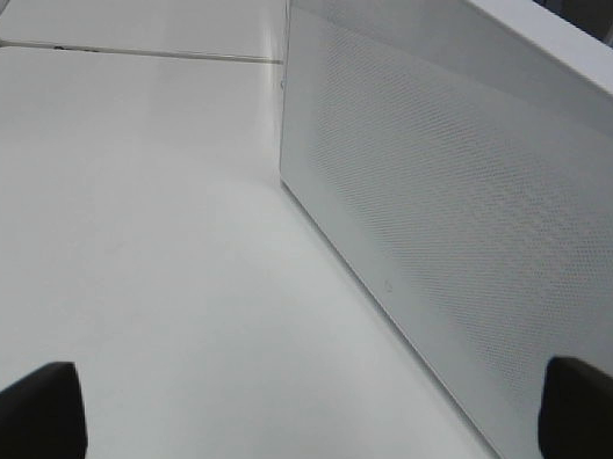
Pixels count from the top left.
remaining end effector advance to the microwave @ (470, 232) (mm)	201
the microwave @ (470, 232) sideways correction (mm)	right: 90
